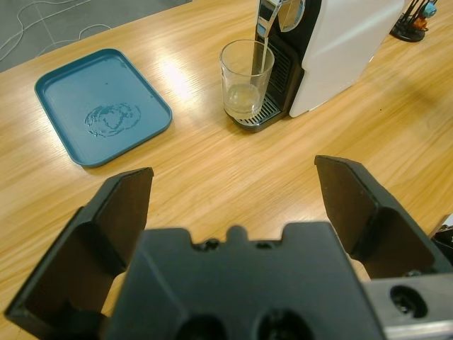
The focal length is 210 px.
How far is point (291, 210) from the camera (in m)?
0.310
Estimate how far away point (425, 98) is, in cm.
41.7
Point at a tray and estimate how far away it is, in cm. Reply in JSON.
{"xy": [100, 106], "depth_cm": 36.9}
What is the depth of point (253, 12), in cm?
50.8
